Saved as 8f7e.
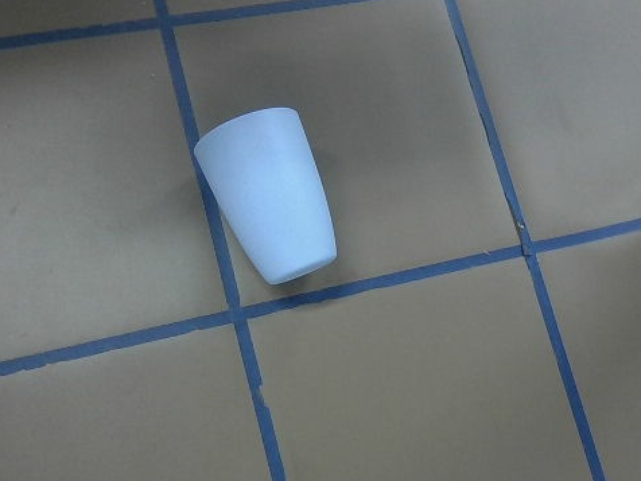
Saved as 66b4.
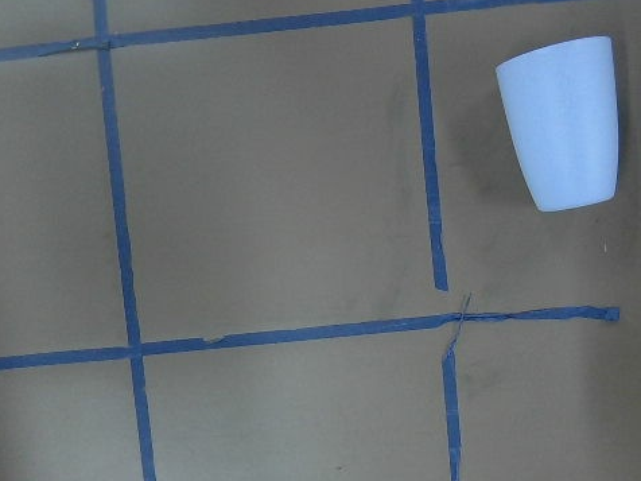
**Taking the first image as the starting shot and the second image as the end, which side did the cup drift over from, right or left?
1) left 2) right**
1)

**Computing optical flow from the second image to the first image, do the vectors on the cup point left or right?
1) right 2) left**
2)

